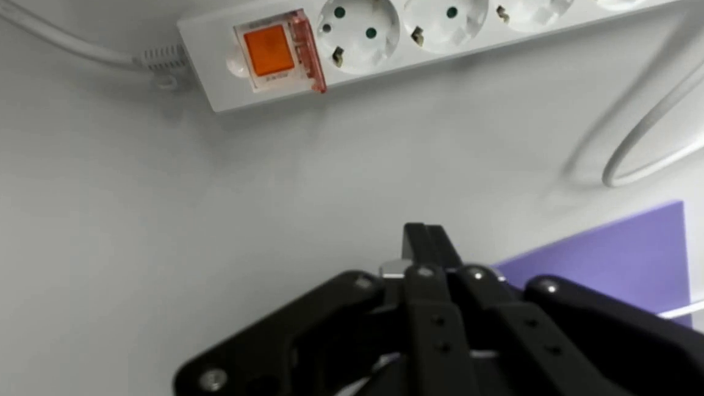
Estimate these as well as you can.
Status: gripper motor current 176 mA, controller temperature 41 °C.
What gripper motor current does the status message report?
176 mA
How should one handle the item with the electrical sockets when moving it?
It should be held by its casing rather than pulled by its cord, and the socket openings should be avoided.
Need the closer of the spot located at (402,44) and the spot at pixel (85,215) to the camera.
The spot located at (402,44).
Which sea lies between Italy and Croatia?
The Adriatic Sea
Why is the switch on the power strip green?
It is not green; it is orange.
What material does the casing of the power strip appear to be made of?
The casing appears to be made of plastic.
